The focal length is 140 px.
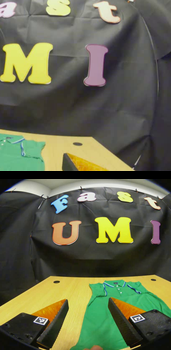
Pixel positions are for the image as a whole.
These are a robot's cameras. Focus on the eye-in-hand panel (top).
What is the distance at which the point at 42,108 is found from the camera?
0.802m

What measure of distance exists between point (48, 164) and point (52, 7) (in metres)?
1.196

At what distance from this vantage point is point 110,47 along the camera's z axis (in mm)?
914

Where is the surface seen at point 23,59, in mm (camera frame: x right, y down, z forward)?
(-403, -207, 805)

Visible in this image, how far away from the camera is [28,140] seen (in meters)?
0.585

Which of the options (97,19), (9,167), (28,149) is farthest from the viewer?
(97,19)

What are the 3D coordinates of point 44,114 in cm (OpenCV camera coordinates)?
(-25.6, 20.9, 80.7)

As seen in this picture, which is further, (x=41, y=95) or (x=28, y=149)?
(x=41, y=95)

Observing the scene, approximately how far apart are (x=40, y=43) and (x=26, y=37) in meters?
0.118

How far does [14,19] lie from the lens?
83.6cm

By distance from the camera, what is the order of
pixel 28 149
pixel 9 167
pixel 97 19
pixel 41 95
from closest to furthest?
pixel 9 167 < pixel 28 149 < pixel 41 95 < pixel 97 19

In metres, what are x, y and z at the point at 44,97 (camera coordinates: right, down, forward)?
(-0.254, 0.082, 0.805)

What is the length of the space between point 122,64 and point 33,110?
695mm

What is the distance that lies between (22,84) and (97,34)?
0.670 m

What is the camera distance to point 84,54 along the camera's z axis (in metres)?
0.885

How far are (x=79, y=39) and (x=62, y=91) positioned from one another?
1.413 ft

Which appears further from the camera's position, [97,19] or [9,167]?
[97,19]

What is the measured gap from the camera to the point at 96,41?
91.4 cm

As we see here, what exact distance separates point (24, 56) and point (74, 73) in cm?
35.7

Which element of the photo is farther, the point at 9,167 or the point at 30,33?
the point at 30,33

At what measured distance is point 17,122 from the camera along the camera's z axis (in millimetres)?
751

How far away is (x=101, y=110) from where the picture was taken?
0.881m

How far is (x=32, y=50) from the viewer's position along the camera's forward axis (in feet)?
2.717
